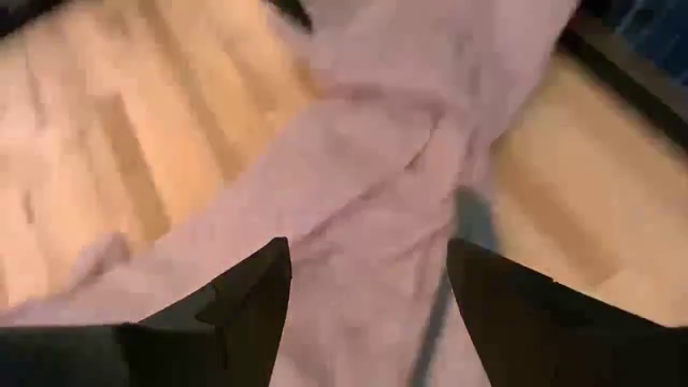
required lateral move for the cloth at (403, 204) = right
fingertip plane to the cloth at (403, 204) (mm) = 153
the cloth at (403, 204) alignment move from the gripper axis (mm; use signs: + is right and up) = [35, -46]
